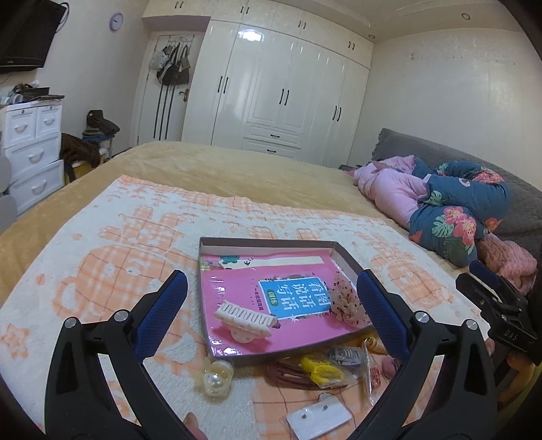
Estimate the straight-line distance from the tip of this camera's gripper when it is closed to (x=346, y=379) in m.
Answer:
0.16

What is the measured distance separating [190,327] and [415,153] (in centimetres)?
207.7

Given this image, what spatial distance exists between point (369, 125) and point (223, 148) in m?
2.09

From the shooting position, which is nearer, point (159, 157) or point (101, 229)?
point (101, 229)

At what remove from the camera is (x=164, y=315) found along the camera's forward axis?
7.7 centimetres

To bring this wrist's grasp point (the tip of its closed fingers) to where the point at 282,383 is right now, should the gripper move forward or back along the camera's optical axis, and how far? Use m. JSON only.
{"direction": "forward", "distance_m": 0.048}

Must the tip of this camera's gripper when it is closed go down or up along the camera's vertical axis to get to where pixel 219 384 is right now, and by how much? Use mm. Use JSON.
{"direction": "down", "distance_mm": 125}

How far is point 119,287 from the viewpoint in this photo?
23.7 cm

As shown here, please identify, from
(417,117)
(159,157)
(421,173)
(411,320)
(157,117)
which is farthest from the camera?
(157,117)

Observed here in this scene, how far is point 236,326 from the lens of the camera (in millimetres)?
227

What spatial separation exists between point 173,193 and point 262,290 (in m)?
0.41

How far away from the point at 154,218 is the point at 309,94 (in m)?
2.70

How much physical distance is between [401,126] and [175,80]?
308.4cm

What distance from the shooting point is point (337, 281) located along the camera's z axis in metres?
0.34

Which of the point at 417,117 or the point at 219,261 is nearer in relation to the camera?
the point at 219,261

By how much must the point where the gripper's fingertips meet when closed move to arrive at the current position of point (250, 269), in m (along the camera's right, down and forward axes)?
(-0.036, 0.063, 0.237)

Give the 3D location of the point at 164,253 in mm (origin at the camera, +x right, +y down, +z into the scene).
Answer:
(-192, 68, 338)

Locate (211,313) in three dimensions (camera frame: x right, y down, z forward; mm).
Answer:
(-83, 136, 259)

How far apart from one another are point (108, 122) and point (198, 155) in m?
1.48

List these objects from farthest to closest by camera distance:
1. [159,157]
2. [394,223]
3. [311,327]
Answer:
[159,157]
[394,223]
[311,327]

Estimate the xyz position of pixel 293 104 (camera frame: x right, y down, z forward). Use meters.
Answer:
(0.303, -1.457, 2.458)

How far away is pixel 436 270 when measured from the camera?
497 millimetres

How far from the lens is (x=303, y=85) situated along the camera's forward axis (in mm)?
2359

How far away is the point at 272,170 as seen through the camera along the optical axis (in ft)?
3.89

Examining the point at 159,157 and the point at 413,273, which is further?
the point at 159,157

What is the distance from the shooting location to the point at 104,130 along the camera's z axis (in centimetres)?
148.6

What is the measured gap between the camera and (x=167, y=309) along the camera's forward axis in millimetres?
81
